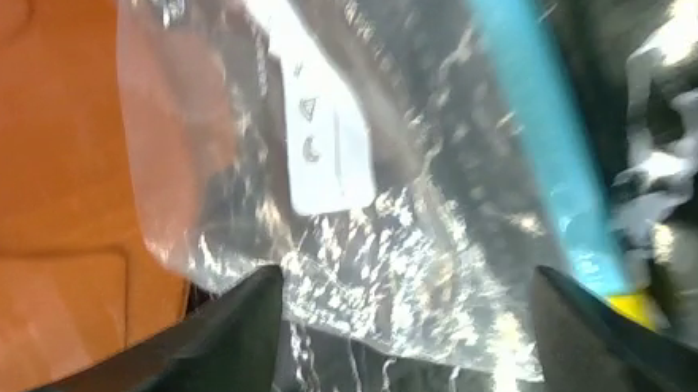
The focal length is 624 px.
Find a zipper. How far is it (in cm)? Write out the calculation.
Location: (510, 45)
Edge pixels: (496, 75), (556, 52)
Size in the image = √((556 − 496)² + (75 − 52)²) = 64 px
Real size ≈ 1.5 cm
Distance = focal length × real size / size in the image = 624 × 1.5 / 64 = 14.6 cm
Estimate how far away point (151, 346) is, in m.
0.095
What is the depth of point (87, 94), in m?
0.247
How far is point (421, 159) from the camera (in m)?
0.202
